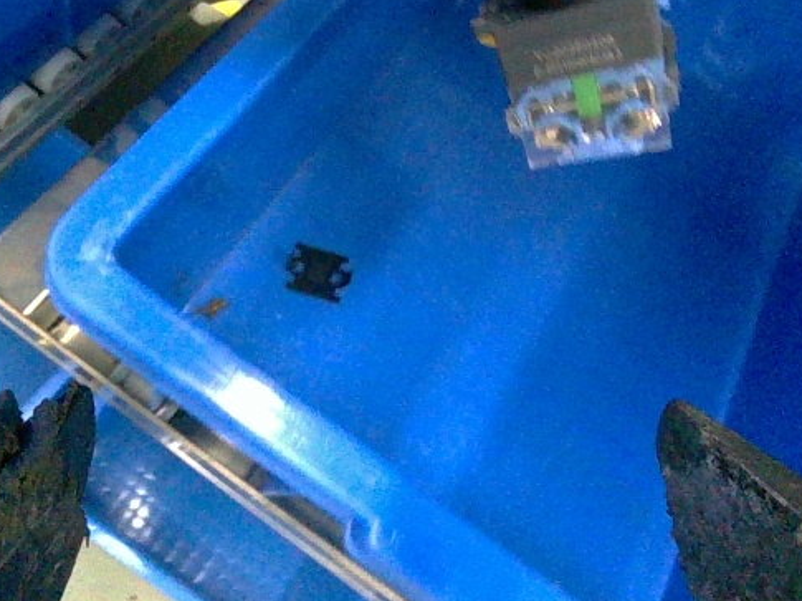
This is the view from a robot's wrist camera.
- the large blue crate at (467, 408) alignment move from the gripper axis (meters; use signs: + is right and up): (0.070, -0.176)
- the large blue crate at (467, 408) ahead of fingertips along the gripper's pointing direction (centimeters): 19.6
